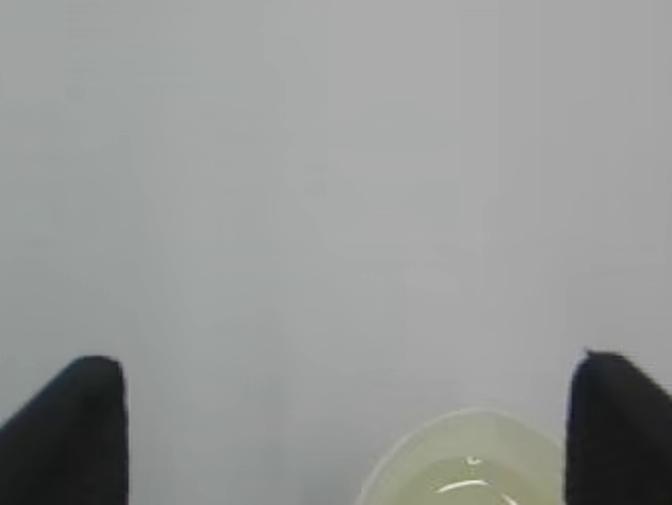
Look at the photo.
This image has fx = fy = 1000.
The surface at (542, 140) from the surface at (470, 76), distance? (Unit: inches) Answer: 1.8 inches
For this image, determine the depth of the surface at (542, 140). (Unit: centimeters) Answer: 42.8 centimeters
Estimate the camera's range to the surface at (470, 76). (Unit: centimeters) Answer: 44.5 centimeters
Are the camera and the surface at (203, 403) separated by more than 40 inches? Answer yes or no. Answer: no
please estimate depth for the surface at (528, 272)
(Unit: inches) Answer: 15.5 inches
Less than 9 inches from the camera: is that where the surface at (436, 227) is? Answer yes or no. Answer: no
